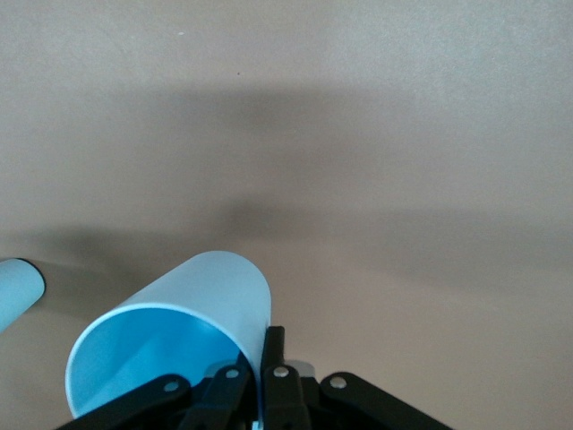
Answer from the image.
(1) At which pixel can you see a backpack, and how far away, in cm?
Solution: There isn't a backpack in this view.
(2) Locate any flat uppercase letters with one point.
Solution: I can't tell, because I don't see any flat uppercase letters.
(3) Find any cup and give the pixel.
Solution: (206, 296)
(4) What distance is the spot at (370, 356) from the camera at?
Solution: 35.6 centimetres
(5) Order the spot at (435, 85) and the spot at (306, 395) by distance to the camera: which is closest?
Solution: the spot at (306, 395)
